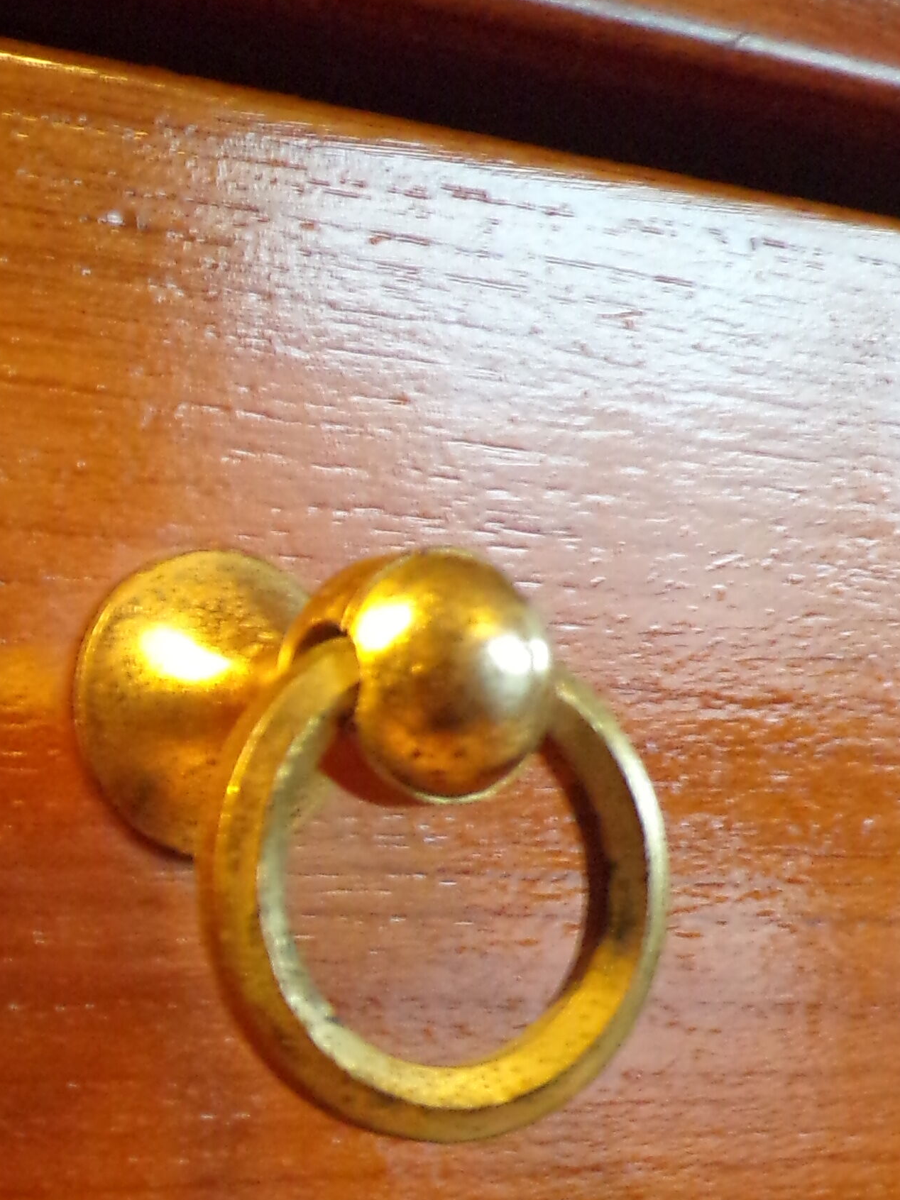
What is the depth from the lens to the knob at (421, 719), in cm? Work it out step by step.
Edges: (97, 791), (655, 791)
Real size parallel to the image plane ~ 3.9 cm
Size in the image = 655 - 97 = 558 px
Focal length ~ 2640 px
Depth = focal length * real size / size in the image = 2640 * 3.9 / 558 = 18.5 cm
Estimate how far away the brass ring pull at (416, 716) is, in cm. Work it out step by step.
Edges: (97, 791), (656, 795)
Real size parallel to the image plane ~ 3.9 cm
Size in the image = sqrt((656 - 97)**2 + (795 - 791)**2) = 559 px
Depth = focal length * real size / size in the image = 2640 * 3.9 / 559 = 18.4 cm
